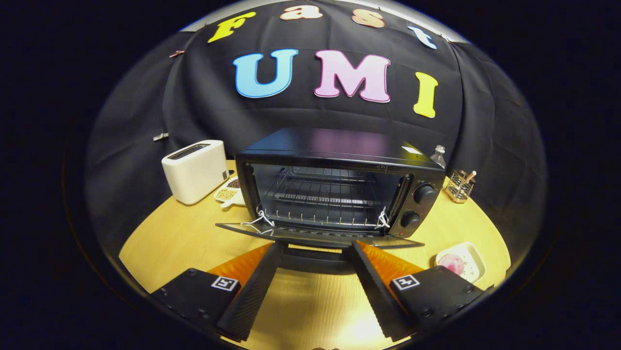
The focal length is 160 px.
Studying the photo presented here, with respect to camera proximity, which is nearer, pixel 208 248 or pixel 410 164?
pixel 410 164

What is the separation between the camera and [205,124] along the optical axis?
2.040 feet

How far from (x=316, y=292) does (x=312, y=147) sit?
262 mm

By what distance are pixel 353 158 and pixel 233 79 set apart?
76.4 centimetres

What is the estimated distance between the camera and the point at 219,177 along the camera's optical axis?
0.449 meters

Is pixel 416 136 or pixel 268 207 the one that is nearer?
pixel 268 207

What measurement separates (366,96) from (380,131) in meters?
0.206

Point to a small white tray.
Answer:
(472, 257)

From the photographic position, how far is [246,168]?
22.2cm

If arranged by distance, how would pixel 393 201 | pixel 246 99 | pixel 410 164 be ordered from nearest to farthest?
pixel 410 164
pixel 393 201
pixel 246 99

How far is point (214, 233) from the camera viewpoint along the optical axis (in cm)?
28.3

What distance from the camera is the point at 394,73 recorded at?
0.528m

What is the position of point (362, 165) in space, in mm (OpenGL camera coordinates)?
(59, 23, -196)

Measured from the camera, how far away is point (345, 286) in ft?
0.651

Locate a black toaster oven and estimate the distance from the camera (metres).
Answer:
(339, 160), 0.196 metres

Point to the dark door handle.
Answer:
(315,260)

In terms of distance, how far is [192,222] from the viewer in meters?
0.303

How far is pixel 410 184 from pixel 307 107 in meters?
0.604

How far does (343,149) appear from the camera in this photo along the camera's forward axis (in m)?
0.228

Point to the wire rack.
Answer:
(322,197)

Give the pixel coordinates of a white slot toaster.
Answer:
[195,170]

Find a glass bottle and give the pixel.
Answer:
(438, 155)

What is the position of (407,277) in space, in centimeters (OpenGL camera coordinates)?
(5.3, -6.3, -6.3)
